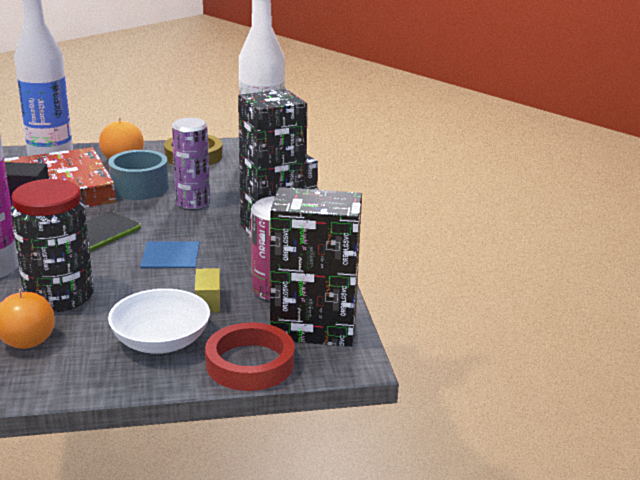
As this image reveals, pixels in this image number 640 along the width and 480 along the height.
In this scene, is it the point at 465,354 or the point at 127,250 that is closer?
the point at 127,250

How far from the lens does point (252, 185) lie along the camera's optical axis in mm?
1253

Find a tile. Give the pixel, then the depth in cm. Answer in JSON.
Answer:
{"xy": [170, 254], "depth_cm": 123.8}

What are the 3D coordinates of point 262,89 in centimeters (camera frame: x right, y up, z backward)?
(-9.3, 24.5, -144.8)

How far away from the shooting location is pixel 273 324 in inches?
41.26

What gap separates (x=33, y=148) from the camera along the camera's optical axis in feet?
4.880

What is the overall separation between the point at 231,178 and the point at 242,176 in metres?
0.205

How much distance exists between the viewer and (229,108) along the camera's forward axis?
3.657m

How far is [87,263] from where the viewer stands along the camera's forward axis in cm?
110.5

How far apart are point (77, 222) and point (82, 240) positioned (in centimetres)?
2.7

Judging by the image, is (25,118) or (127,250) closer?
(127,250)

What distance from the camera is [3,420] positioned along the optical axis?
3.037 feet

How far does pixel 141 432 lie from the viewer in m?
1.841

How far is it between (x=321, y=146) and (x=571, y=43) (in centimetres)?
111.1

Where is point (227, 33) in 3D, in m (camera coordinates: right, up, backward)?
(-0.491, 1.096, -4.728)

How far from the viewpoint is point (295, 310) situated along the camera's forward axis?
3.399 ft

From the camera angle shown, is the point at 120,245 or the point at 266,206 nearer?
the point at 266,206

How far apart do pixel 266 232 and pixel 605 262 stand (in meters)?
1.707
